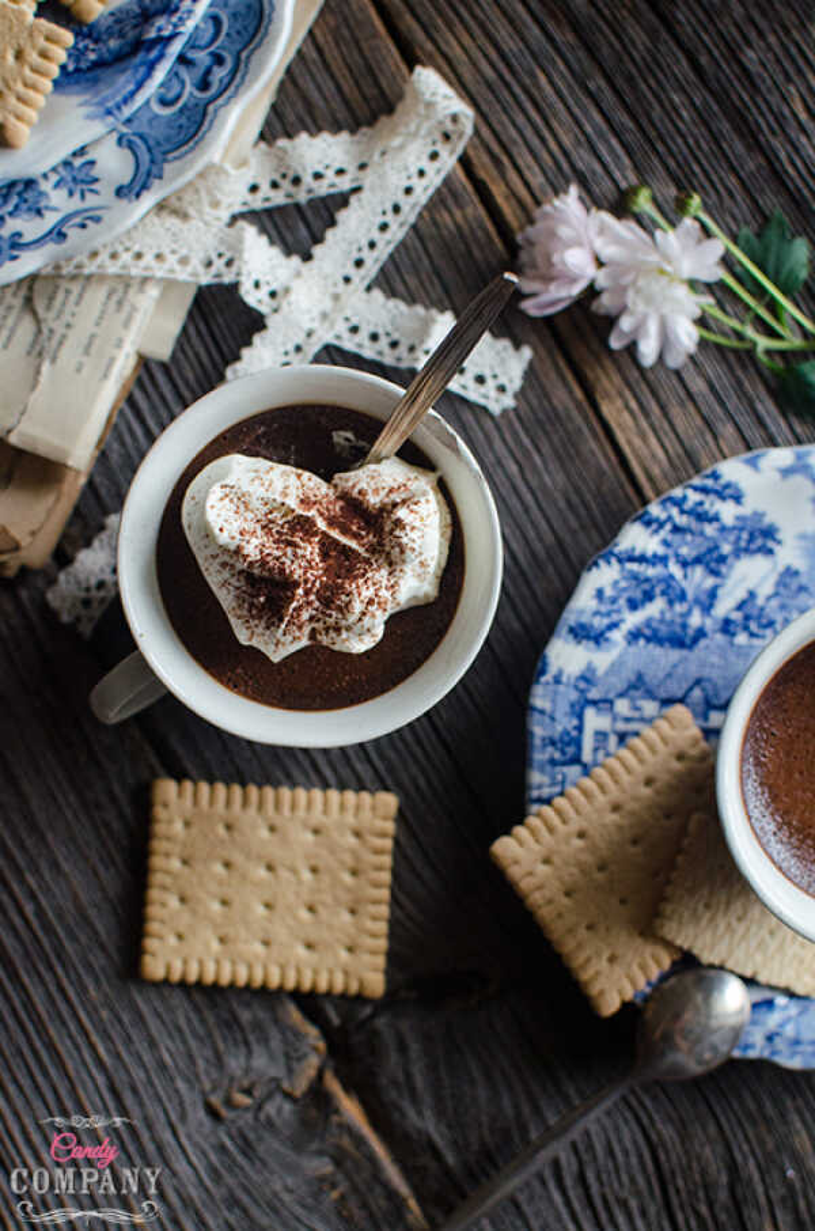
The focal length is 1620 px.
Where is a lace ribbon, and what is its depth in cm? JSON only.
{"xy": [337, 260], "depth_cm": 44.7}
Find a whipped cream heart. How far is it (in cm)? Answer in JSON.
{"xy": [315, 549], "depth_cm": 37.7}
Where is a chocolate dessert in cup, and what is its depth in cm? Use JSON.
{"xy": [319, 574], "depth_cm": 37.7}
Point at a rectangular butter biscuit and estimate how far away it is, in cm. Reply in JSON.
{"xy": [611, 858], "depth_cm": 43.3}
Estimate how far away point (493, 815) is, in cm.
44.7
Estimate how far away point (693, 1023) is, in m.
0.42
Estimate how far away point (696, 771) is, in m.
0.43
